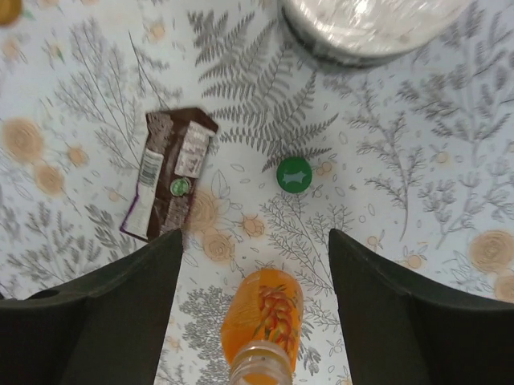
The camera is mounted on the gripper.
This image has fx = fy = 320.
Q1. Express the orange bottle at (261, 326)'s location in a fingertip-centered frame whose axes match the camera (x right, y down, z forward). Units: mm.
A1. (4, 72, 69)

